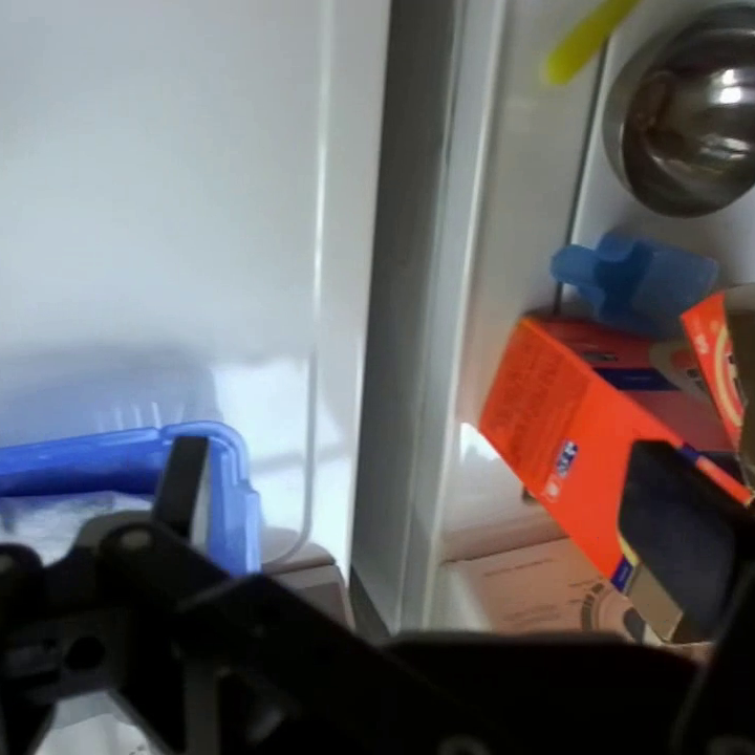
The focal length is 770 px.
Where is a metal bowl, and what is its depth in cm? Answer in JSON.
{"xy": [709, 111], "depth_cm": 46.1}
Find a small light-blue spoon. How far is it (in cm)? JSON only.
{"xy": [637, 281], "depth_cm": 52.5}
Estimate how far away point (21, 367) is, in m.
0.47
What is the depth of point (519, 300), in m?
0.55
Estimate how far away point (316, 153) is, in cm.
46.1
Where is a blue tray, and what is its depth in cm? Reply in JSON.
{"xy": [43, 455], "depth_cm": 48.6}
